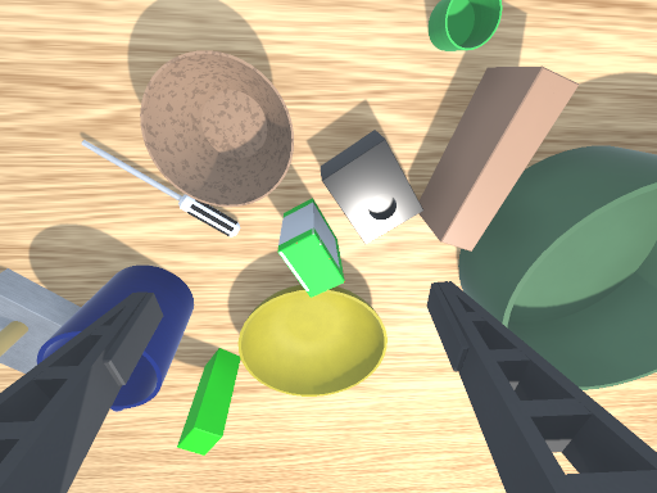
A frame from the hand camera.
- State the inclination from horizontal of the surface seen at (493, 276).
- Approx. 89°.
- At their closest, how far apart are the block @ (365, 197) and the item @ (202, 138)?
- Approx. 2.9 centimetres.
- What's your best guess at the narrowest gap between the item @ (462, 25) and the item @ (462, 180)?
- Approx. 2.5 centimetres.
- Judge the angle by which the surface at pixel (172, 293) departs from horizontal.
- Approx. 88°.
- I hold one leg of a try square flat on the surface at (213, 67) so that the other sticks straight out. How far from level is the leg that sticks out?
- Approx. 23°.
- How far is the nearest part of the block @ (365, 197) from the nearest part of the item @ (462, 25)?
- Approx. 7.0 centimetres.
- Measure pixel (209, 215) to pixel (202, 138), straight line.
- Approx. 6.3 centimetres.
